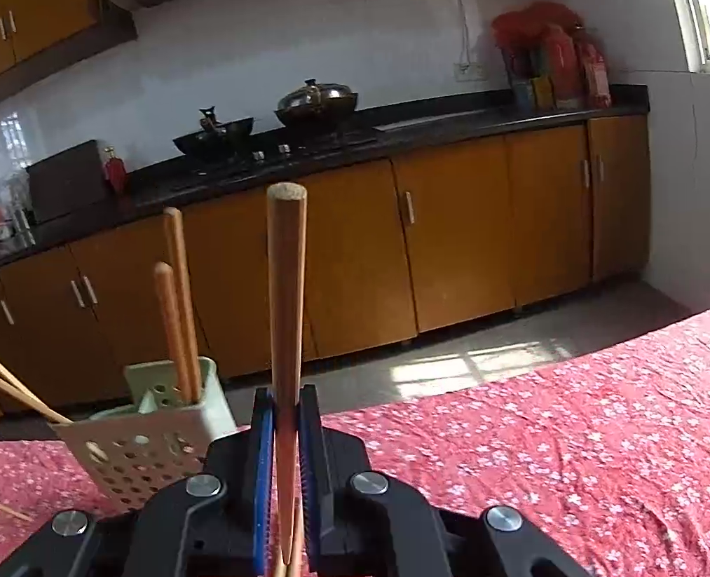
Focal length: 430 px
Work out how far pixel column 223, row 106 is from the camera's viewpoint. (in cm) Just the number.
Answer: 168.0
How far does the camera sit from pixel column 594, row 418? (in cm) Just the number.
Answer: 36.4
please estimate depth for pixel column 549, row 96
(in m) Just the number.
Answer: 1.624
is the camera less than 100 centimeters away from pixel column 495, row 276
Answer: no
